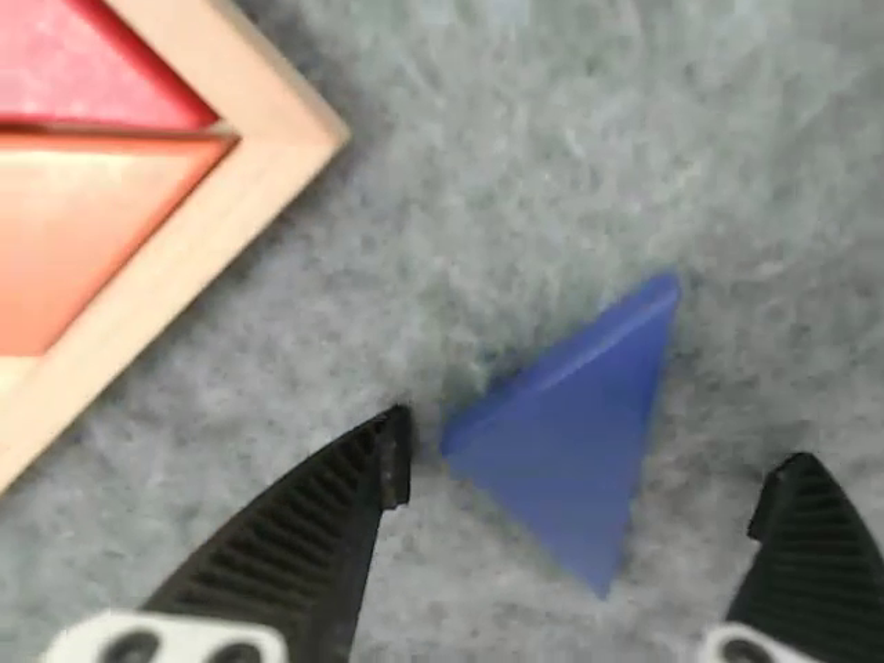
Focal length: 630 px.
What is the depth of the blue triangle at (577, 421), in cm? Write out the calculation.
Physical size ≈ 3.0 cm
Edges: (483, 400), (647, 437)
Size in pixels = √((647 − 483)² + (437 − 400)²) = 168 px
Distance from the camera = focal length × physical size ÷ size in pixels = 630 × 3.0 ÷ 168 = 11.2 cm
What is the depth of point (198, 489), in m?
0.131
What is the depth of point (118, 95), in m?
0.087
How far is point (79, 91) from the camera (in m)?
0.087
